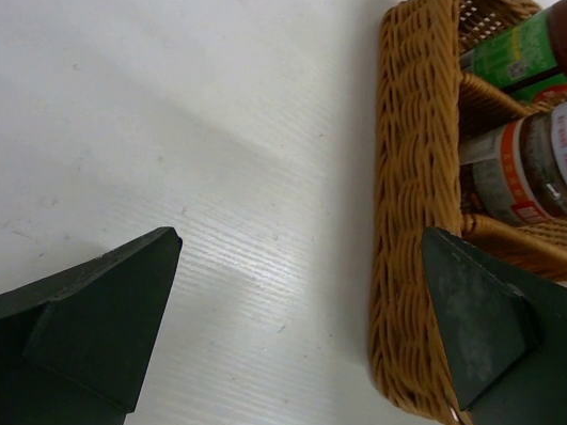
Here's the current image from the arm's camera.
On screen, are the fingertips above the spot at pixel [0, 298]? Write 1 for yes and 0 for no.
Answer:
1
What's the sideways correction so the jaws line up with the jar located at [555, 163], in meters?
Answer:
right: 0.127 meters
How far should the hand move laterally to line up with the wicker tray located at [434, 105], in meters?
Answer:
right: 0.071 meters
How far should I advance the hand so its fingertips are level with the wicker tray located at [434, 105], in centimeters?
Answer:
9.7 centimeters
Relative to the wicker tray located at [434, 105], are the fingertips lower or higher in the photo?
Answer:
lower
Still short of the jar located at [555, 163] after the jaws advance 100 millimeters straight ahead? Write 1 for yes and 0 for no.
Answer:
0
